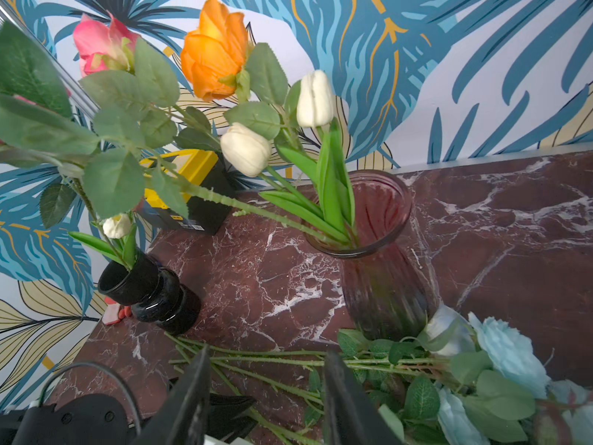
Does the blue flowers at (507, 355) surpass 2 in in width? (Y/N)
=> N
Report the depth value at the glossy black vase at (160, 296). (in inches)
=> roughly 18.9 in
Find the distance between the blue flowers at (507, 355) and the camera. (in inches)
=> roughly 8.6 in
